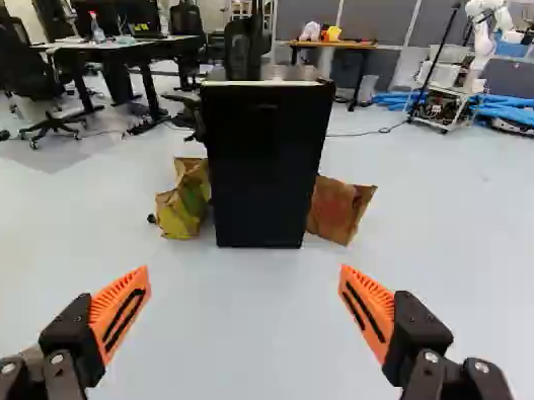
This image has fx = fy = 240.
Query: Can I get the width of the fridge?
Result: 0.45 m
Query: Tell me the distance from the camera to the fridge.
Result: 1.01 m
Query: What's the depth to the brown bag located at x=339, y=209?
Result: 1.31 m
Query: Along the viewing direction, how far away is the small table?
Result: 2.73 m
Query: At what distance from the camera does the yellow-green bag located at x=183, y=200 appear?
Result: 1.35 m
